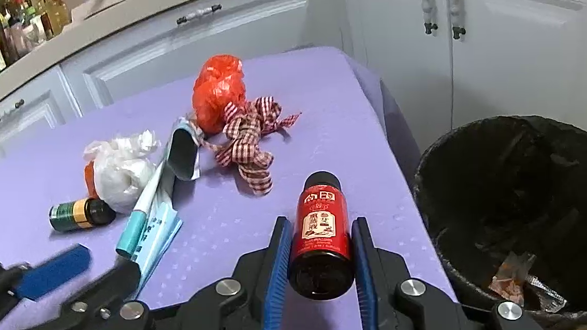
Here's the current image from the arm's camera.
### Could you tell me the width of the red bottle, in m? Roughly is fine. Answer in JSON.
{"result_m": 0.02}

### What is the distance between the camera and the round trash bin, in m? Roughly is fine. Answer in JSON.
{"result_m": 0.36}

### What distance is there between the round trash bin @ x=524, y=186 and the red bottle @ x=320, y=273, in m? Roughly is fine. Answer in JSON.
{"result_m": 0.37}

